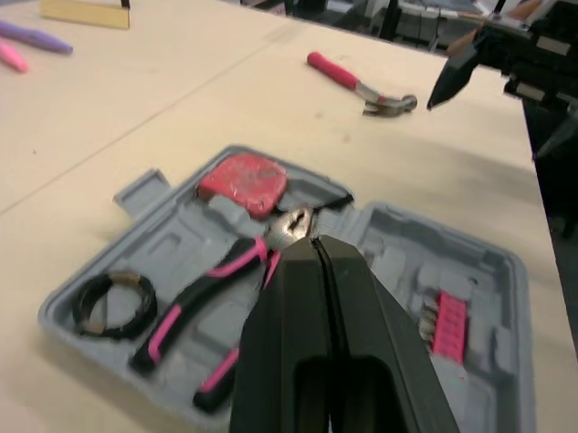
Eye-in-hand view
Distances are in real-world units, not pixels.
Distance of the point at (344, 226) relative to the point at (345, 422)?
20.3 centimetres.
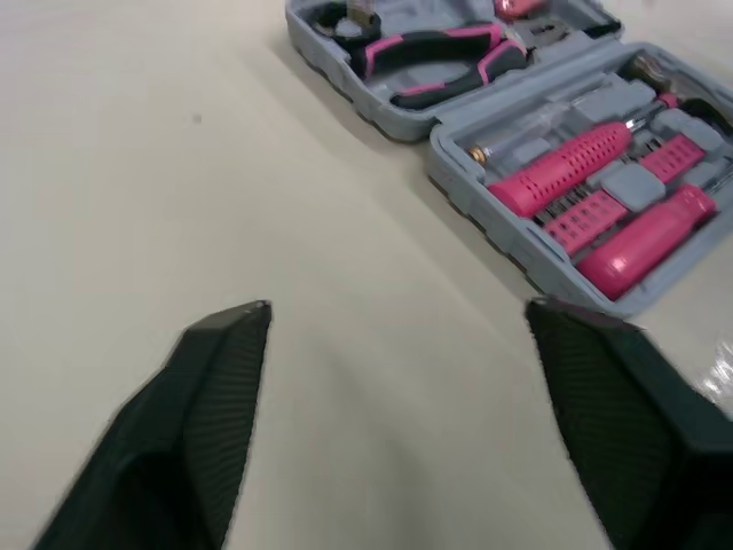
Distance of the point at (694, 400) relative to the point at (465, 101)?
20.0 centimetres.
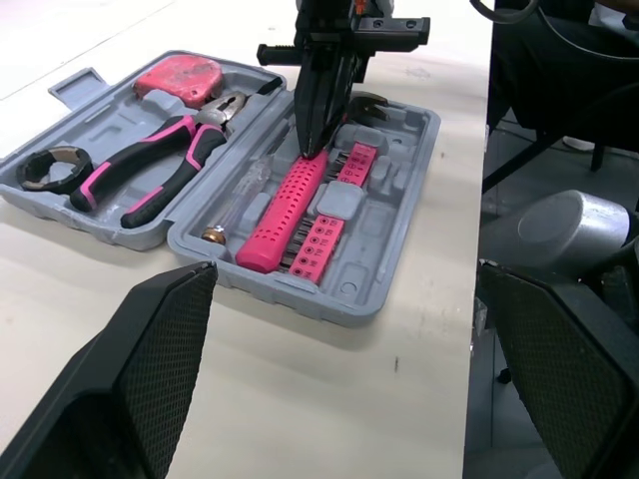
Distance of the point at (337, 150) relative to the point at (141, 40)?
27.4 centimetres.
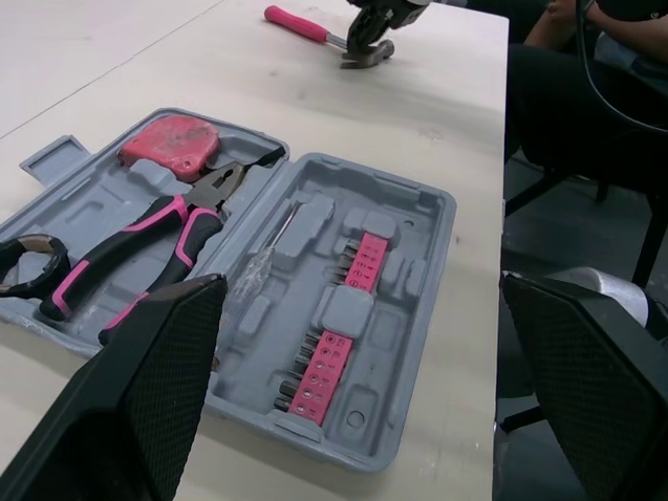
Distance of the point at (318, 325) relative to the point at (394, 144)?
19.7 centimetres.
